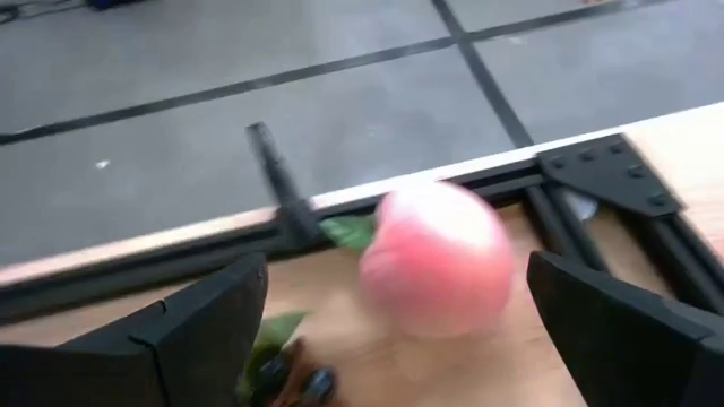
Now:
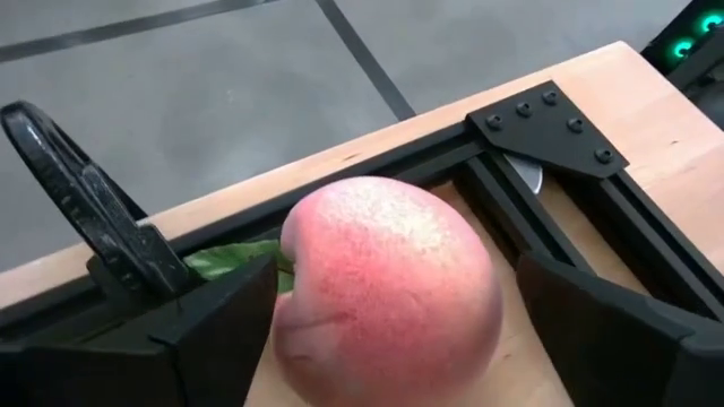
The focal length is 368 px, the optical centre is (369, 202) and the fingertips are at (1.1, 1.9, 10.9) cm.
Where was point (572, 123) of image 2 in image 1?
[632, 169]
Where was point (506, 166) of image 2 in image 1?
[559, 195]
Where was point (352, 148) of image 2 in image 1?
[444, 170]
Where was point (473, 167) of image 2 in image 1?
[531, 193]
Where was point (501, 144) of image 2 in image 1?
[560, 178]
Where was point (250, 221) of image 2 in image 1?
[365, 205]
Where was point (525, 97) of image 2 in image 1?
[592, 144]
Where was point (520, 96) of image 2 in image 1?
[588, 143]
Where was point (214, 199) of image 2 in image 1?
[347, 191]
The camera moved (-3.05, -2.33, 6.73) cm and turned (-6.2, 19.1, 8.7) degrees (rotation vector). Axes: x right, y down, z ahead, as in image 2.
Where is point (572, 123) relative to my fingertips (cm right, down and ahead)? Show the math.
In image 1: (632, 169)
Lens distortion: small
Without the rotation = (632, 169) rotated by (6.2, -19.1, -8.7) degrees = (472, 110)
Shift in x = 472 - 572 = -100 px
Pixels from centre = 472 - 369 = 103 px
Depth = (focal length · move right - pixels from centre · move ahead) / shift = (368 · (-3.05) - 103 · 6.73) / (-100) = (-1122.4 - 693.19) / (-100) = -1815.59 / (-100) = 18.2 cm
Right of the camera = (x - centre x) · depth / focal length = (572 - 369) · 18.2 / 368 = 10.0 cm
Down from the camera = (y - centre y) · depth / focal length = (123 - 202) · 18.2 / 368 = -3.9 cm
From the fingertips = (right, down, depth) - fingertips = (10.0, -3.9, 18.2) - (1.1, 1.9, 10.9) = (8.9, -5.8, 7.3) cm
Would the fingertips close on that exact spot? no
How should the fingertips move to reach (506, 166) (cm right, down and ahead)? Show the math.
In image 1: (559, 195)
Lens distortion: small
Without the rotation = (559, 195) rotated by (6.2, -19.1, -8.7) degrees = (418, 140)
Shift in x = 418 - 506 = -88 px
Pixels from centre = 418 - 369 = 49 px
Depth = (focal length · move right - pixels from centre · move ahead) / shift = (368 · (-3.05) - 49 · 6.73) / (-88) = (-1122.4 - 329.77) / (-88) = -1452.17 / (-88) = 16.5 cm
Right of the camera = (x - centre x) · depth / focal length = (506 - 369) · 16.5 / 368 = 6.1 cm
Down from the camera = (y - centre y) · depth / focal length = (166 - 202) · 16.5 / 368 = -1.6 cm
From the fingertips = (right, down, depth) - fingertips = (6.1, -1.6, 16.5) - (1.1, 1.9, 10.9) = (5.0, -3.5, 5.6) cm
Would the fingertips close on that exact spot? no
